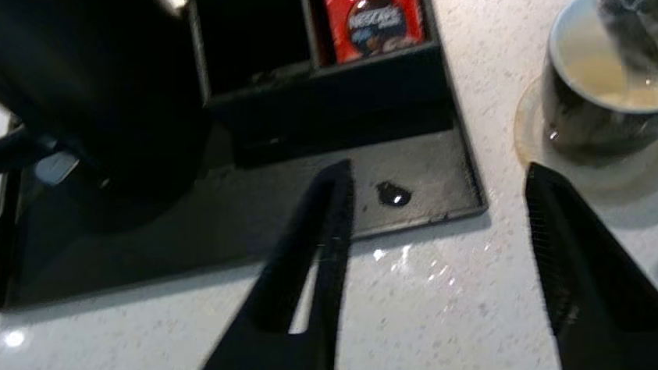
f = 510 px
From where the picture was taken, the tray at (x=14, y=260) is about 0.436 meters away.
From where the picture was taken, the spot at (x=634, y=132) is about 0.274 meters away.
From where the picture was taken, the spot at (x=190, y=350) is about 0.378 meters away.
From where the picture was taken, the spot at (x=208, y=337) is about 0.378 meters away.
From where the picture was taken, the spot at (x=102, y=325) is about 0.404 meters away.
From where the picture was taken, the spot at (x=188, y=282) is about 0.398 meters away.
